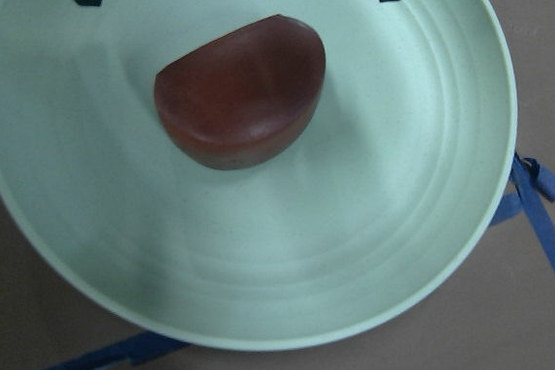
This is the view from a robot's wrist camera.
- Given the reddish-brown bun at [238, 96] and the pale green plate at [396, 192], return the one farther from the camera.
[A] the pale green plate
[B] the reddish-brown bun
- A
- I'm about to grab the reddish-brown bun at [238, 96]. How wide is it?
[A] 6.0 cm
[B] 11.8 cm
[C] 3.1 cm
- A
